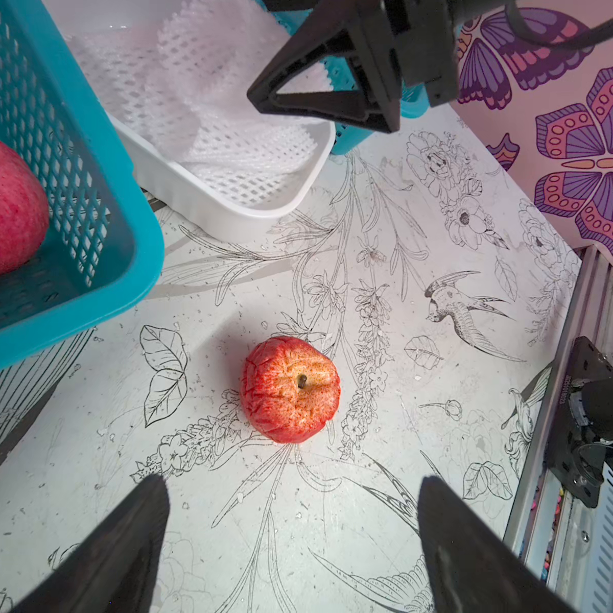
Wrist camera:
To grasp the round bare apple at <289, 379>, the gripper must open about 6.4cm.
In camera coordinates, the round bare apple at <289, 379> has a depth of 21.8cm.
